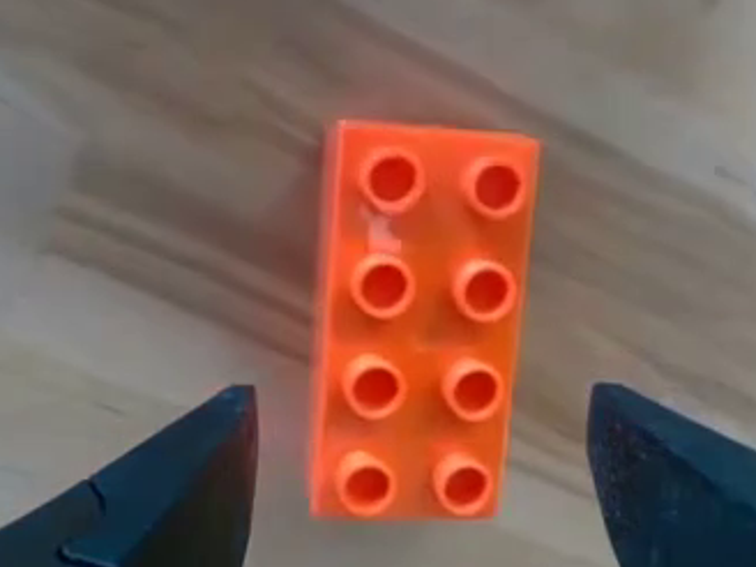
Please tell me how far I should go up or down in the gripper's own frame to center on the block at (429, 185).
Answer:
Up 0.030 m.
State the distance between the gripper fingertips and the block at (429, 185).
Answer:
About 0.035 m.
